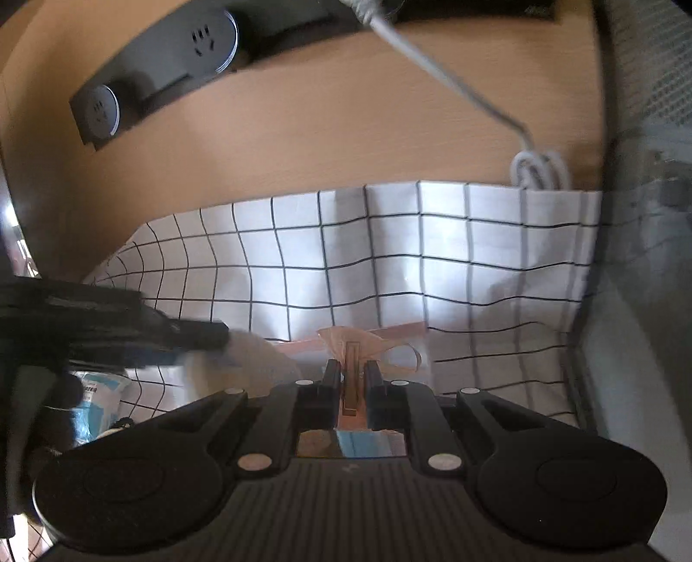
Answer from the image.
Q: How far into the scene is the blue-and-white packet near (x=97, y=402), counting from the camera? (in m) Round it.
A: 0.32
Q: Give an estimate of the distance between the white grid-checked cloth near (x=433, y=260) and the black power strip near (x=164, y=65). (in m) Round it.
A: 0.30
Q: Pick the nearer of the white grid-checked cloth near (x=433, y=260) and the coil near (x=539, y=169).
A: coil
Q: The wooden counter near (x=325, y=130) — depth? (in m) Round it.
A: 0.24
